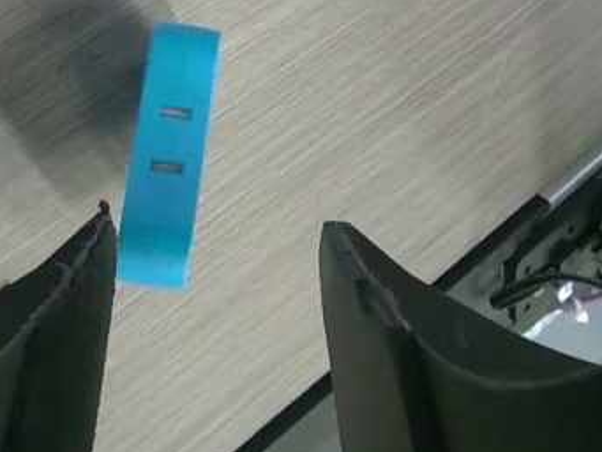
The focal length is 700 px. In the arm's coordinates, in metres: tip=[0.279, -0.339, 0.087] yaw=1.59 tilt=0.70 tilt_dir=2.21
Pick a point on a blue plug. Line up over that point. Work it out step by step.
Blue plug: pixel (170, 154)
Where the gripper would land: (190, 196)
Gap right in the picture ≈ -0.001 m
Gap up in the picture ≈ 0.008 m
Picture right, in the arm's axes = (cos(yaw), sin(yaw)) = (cos(1.59), sin(1.59)) = (-0.019, 1.000)
Picture up, in the arm's axes = (-sin(yaw), cos(yaw)) = (-1.000, -0.019)
Move = gap right · picture right + gap up · picture up = -0.001 · (-0.019, 1.000) + 0.008 · (-1.000, -0.019) = (-0.008, -0.001) m
Target = tip + move = (0.279, -0.339) + (-0.008, -0.001) = (0.271, -0.340) m
Distance to move = √((-0.008)² + (-0.001)²) = 0.008 m
Lined up before moving (within 0.02 m)? 0.008 < 0.02, so yes
